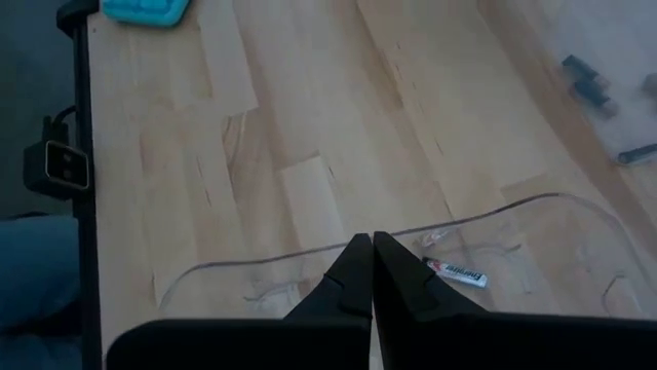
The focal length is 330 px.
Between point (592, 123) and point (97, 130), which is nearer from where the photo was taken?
point (592, 123)

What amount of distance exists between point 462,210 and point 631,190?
0.432ft

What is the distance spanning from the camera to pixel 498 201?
27.8 centimetres

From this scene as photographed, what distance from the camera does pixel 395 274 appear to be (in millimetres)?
74

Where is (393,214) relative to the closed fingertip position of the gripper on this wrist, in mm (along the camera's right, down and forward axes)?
(43, 5, 180)

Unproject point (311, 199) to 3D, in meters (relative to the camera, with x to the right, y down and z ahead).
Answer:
(-0.019, 0.011, 0.306)

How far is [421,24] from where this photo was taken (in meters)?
0.347

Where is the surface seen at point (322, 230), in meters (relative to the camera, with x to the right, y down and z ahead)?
(-0.008, 0.038, 0.295)

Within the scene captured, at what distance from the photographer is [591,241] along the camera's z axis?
25.7 cm

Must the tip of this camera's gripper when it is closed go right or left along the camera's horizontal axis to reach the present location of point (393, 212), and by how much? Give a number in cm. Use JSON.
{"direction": "right", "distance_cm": 4.3}

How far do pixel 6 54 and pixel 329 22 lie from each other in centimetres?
215.9

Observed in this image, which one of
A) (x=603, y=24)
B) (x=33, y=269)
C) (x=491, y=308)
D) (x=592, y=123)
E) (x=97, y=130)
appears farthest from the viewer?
(x=33, y=269)

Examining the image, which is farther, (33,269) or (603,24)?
(33,269)

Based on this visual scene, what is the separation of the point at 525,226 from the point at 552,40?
0.187 metres

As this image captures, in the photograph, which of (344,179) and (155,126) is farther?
(155,126)

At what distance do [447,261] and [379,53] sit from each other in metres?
0.215

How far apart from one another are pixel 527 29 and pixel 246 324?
39.1cm

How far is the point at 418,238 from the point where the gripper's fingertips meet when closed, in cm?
18.2

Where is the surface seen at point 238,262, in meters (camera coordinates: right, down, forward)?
(-0.083, 0.067, 0.298)

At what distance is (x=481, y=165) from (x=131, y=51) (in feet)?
1.371

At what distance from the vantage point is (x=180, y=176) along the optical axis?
0.337m

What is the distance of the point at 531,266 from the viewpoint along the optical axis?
0.258 m

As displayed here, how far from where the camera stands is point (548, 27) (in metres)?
0.321

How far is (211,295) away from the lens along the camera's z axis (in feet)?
0.959

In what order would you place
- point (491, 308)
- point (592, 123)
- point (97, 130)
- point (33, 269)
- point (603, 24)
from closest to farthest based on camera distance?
point (491, 308), point (592, 123), point (603, 24), point (97, 130), point (33, 269)

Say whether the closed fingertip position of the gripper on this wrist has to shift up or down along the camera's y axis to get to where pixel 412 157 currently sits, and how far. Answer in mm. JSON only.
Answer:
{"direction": "up", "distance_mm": 45}

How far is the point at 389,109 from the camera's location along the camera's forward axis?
0.322 meters
